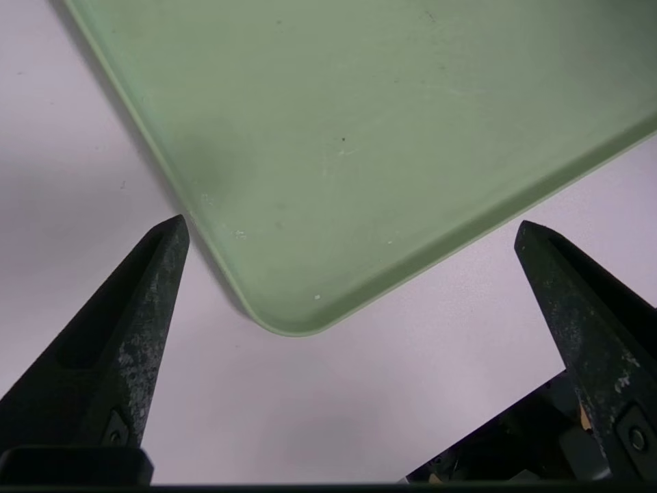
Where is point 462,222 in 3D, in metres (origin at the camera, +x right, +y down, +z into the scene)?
(0.082, -0.015, 0.272)

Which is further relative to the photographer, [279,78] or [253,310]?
[253,310]

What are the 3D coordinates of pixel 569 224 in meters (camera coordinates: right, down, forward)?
(0.163, -0.015, 0.301)

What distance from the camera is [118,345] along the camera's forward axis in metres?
0.08

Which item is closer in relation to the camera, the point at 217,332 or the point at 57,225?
the point at 57,225

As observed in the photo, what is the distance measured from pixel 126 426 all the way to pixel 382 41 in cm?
21.6

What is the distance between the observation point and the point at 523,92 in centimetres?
26.5

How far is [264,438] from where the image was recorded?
26.7cm

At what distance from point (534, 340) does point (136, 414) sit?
0.972 feet

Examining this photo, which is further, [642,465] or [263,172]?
[263,172]

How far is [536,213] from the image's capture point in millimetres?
291

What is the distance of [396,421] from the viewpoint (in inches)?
11.62

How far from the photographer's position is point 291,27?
217 millimetres

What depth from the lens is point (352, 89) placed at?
0.23 metres

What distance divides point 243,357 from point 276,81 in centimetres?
15.0

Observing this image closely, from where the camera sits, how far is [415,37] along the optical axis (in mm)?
237

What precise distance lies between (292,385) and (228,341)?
50mm

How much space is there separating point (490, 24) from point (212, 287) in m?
0.21

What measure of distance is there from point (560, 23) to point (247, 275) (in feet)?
0.77

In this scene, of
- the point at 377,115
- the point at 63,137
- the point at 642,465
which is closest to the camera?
the point at 642,465

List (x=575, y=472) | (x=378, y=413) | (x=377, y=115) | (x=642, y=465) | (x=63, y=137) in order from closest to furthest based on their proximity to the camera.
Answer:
(x=642, y=465) → (x=63, y=137) → (x=377, y=115) → (x=378, y=413) → (x=575, y=472)

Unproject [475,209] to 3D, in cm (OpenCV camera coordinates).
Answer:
(9.0, -2.3, 27.3)

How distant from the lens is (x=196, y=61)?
20.7cm
